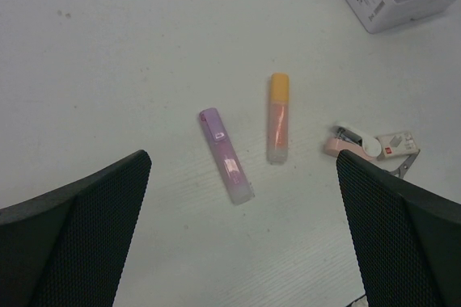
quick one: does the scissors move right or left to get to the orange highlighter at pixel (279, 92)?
Left.
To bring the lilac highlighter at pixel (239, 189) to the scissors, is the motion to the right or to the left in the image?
Right.
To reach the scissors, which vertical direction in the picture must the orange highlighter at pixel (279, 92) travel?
Down.
